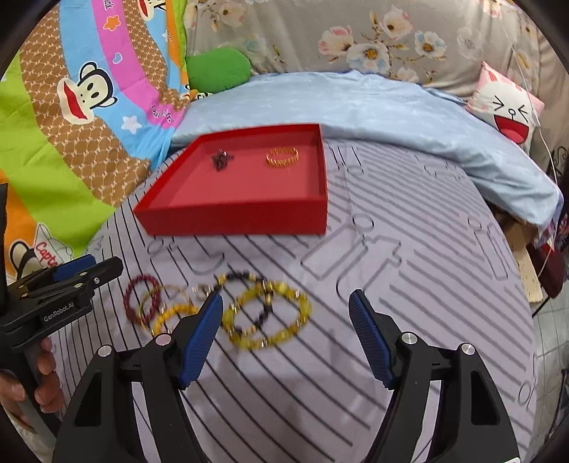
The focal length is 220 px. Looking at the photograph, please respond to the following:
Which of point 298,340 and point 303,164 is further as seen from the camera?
point 303,164

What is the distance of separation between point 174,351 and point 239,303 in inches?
4.87

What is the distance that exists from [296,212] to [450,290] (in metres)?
0.177

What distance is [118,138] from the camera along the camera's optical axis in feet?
1.227

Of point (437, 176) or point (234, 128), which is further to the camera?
point (234, 128)

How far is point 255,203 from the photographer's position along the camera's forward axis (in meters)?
0.209

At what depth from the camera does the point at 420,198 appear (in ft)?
0.875

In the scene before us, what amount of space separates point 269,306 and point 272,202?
0.096m

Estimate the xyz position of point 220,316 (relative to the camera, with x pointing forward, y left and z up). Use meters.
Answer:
(0.112, 0.036, -0.042)

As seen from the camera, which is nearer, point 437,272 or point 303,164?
point 437,272

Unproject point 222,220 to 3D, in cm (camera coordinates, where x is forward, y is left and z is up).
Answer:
(23.0, 6.8, 2.1)

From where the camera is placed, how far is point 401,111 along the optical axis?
0.469 m

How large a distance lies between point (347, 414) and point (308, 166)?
0.330 meters

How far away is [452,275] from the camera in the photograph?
0.181 m

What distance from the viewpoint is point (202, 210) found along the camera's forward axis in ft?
0.723

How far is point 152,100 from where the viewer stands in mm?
478

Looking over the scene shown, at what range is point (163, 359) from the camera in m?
0.060

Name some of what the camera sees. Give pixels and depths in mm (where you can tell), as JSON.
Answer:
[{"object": "red tray", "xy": [235, 217], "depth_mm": 225}, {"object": "dark bead bracelet", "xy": [221, 159]}, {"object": "gold bracelet", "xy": [283, 157]}]
